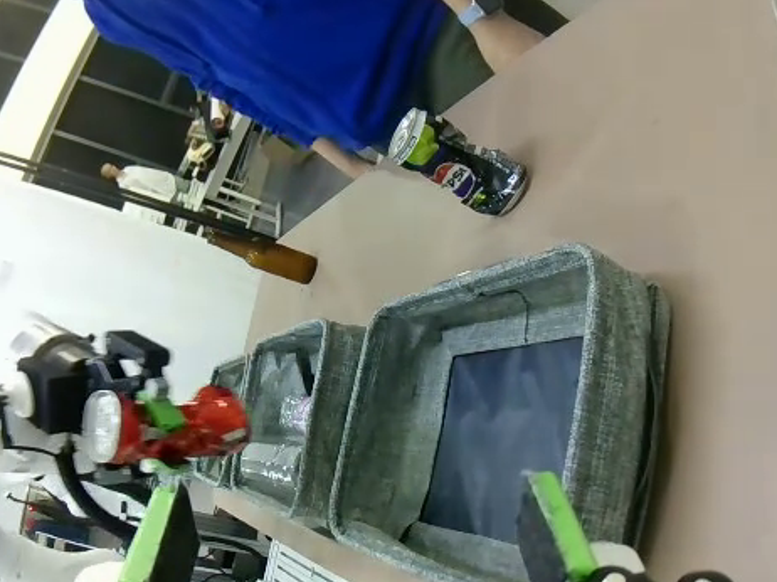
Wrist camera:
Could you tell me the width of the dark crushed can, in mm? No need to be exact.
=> 48 mm
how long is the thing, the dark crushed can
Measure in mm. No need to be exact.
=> 132 mm
